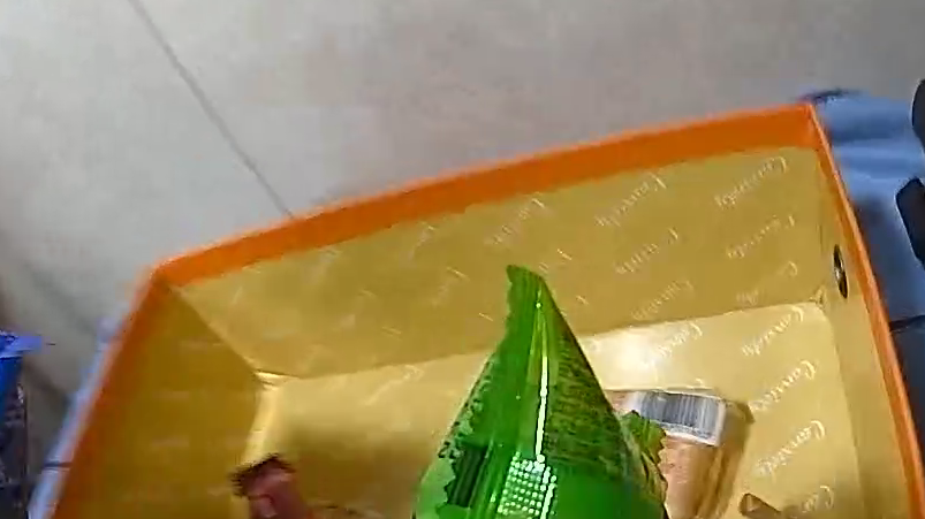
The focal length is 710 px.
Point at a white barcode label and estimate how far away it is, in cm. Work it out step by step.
Pixel: (683, 412)
Edges: (624, 397), (723, 422)
Size in pixels = sqrt((723 - 624)**2 + (422 - 397)**2) = 102 px
True size ~ 4.1 cm
Distance = focal length * true size / size in pixels = 710 * 4.1 / 102 = 28.5 cm
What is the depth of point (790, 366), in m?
0.309
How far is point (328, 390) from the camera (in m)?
0.400
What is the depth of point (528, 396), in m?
0.087
